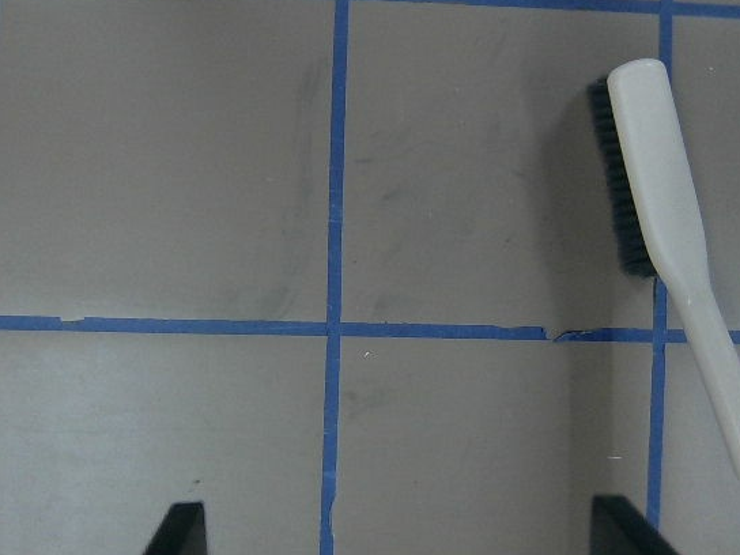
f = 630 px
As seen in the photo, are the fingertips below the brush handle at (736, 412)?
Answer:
Yes
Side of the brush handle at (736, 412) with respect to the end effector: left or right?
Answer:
Right
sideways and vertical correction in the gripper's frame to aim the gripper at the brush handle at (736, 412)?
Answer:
Right: 21.8 cm, down: 4.0 cm
